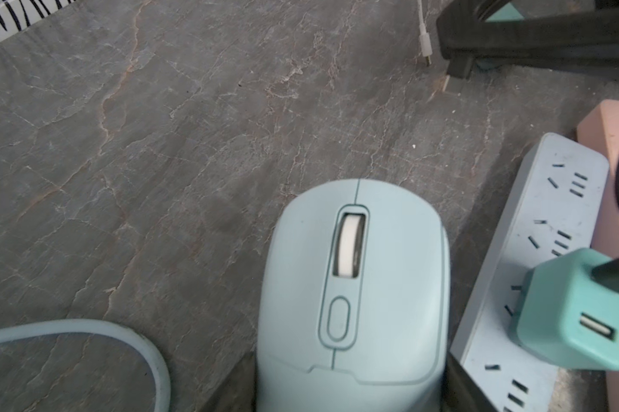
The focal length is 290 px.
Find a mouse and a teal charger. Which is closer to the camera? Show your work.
Mouse: pixel (351, 345), depth ~ 7.3 cm
Teal charger: pixel (575, 322), depth ~ 11.2 cm
Compare the depths: 7.3 < 11.2
Answer: mouse
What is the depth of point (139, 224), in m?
0.204
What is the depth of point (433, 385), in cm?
7.6
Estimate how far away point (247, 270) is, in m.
0.191
